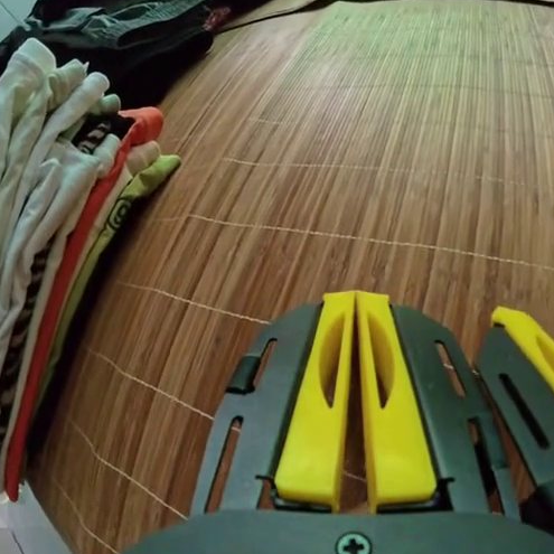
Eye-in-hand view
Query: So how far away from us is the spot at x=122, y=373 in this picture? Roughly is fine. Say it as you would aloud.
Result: Thirteen inches.
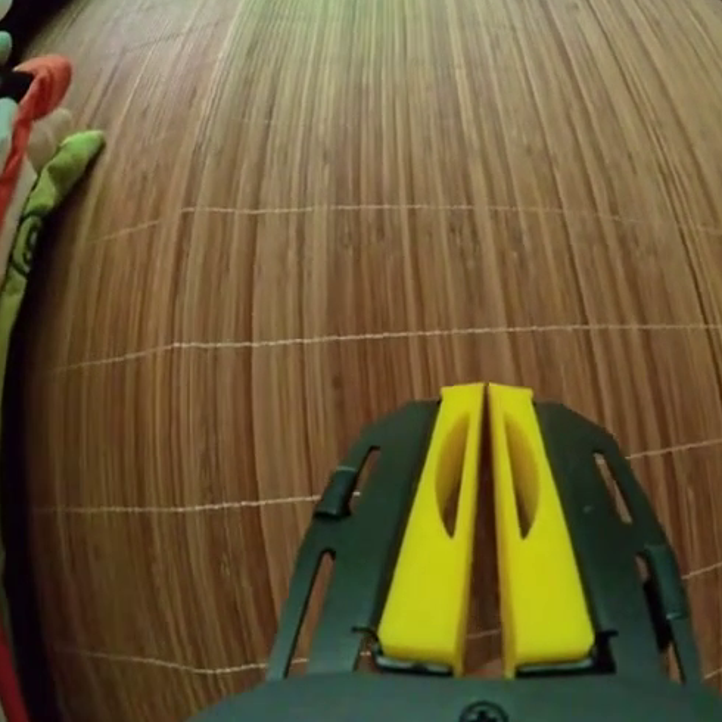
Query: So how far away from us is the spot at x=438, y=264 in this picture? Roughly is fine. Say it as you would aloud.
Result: Ten inches.
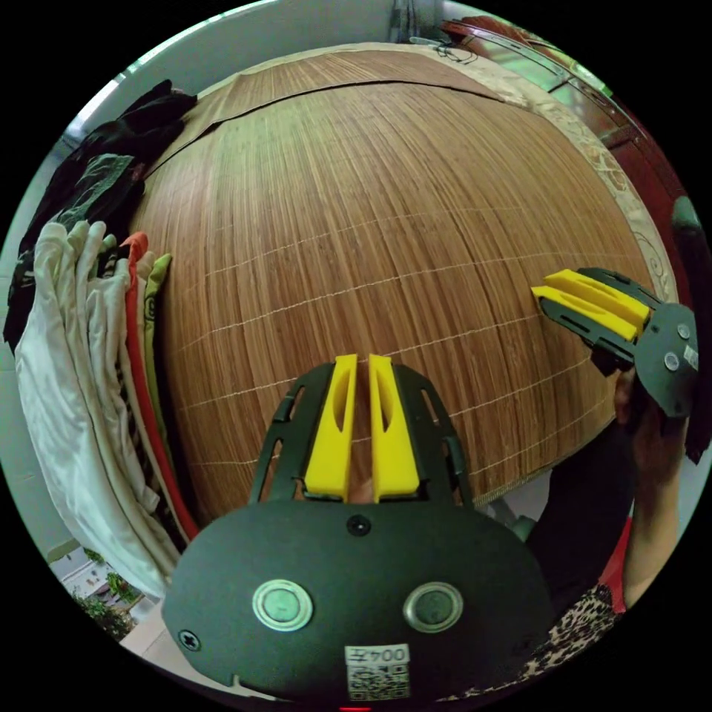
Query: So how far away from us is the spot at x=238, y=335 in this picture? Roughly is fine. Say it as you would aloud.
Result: Ten inches.
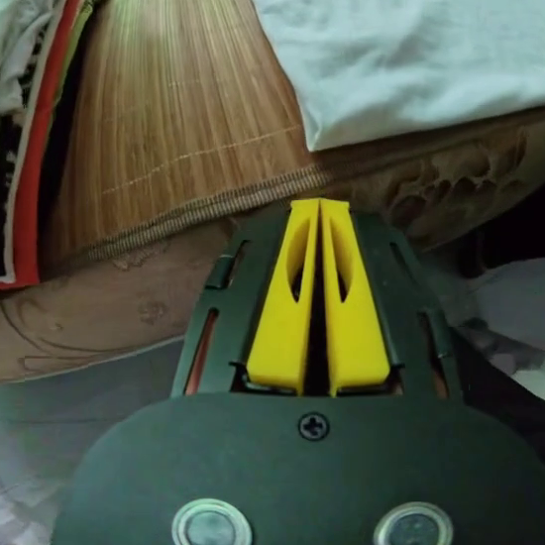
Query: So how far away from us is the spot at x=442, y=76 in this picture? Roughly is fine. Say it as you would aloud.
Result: Nine inches.
